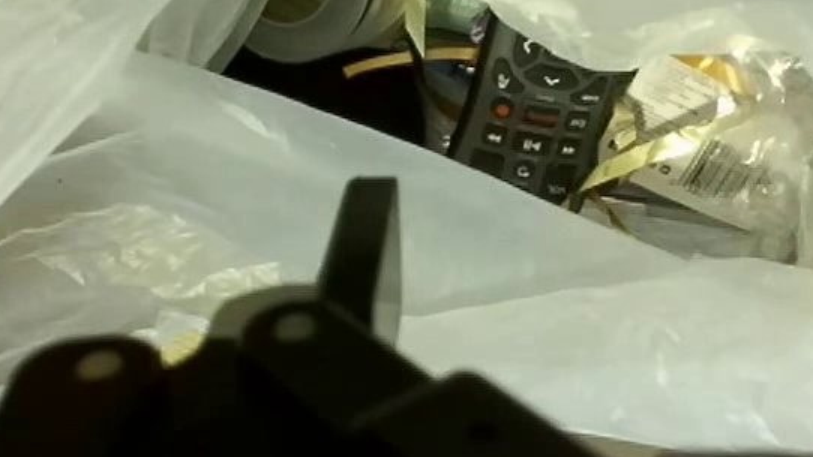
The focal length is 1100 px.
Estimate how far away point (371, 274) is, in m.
0.128
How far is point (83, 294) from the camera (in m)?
0.274
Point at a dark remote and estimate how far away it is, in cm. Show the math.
Location: (542, 102)
Endpoints: (471, 89), (598, 140)
Apparent size = sqrt((598 - 471)^2 + (140 - 89)^2) = 137 px
True size ≈ 4.6 cm
Distance from the camera = focal length * true size / apparent size = 1100 * 4.6 / 137 = 36.9 cm
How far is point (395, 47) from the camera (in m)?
0.376
